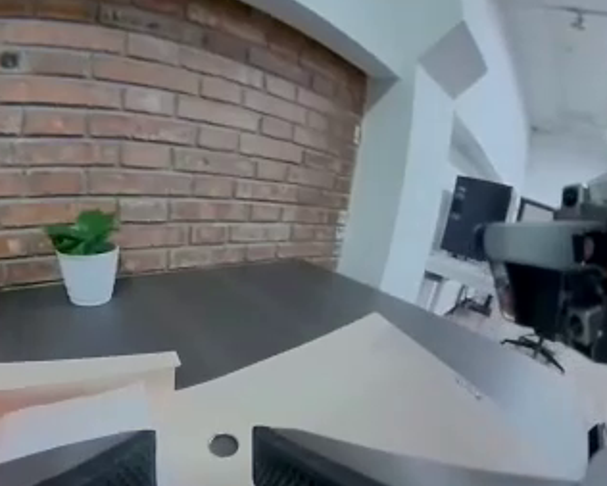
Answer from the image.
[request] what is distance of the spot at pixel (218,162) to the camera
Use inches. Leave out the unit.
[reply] 28
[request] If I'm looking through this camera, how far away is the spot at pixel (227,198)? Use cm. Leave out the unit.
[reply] 74
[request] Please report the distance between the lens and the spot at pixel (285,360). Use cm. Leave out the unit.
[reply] 34
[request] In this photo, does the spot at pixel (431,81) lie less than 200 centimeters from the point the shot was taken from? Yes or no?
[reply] yes
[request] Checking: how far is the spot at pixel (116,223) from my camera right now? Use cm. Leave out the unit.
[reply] 53
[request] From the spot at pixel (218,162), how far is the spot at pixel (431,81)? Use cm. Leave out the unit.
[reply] 89
